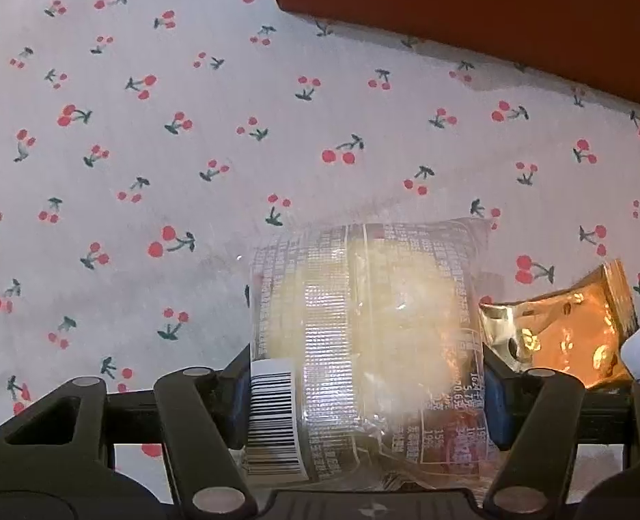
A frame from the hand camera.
Distance from pixel [444, 267] to pixel [423, 219]? (in meters) Answer in JSON. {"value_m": 0.07}
Distance from pixel [336, 264] to pixel [180, 92]? (in meters) Answer in JSON. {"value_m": 0.13}
Distance from pixel [561, 9] to pixel [571, 169]? (in meters) Answer in JSON. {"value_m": 0.07}
Is pixel [444, 267] nearer than 0.09 m to the camera or not? Answer in JSON. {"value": false}
